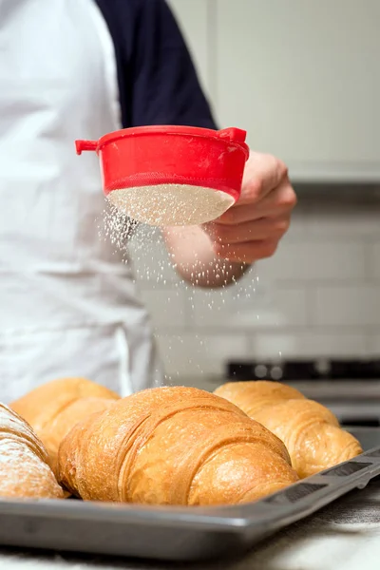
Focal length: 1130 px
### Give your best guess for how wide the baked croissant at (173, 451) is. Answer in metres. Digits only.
0.07

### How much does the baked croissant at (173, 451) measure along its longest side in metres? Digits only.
0.14

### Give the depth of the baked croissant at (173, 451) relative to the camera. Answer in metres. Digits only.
0.67

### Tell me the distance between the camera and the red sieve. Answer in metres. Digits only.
0.73

